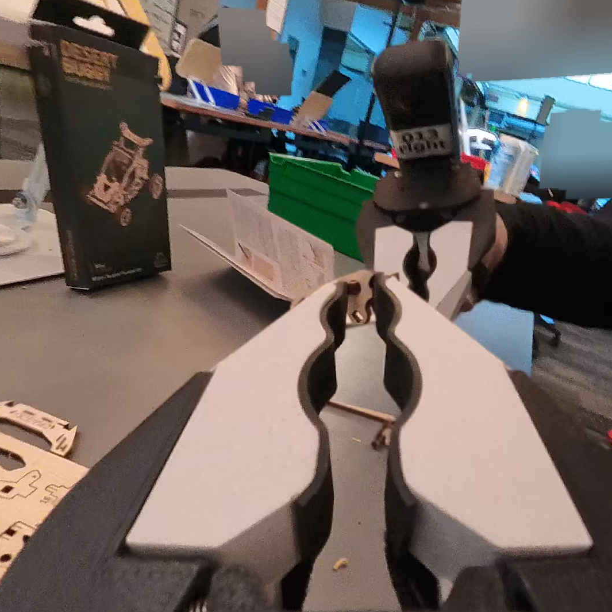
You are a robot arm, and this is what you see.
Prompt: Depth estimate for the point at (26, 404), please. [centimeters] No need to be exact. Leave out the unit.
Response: 25

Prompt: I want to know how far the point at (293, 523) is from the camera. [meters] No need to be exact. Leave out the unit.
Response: 0.07

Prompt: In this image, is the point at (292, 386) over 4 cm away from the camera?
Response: Yes.

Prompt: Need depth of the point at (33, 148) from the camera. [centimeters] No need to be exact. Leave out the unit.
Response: 413

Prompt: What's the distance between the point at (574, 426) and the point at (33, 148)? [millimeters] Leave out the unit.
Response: 4794

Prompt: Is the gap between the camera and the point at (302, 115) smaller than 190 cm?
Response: No.

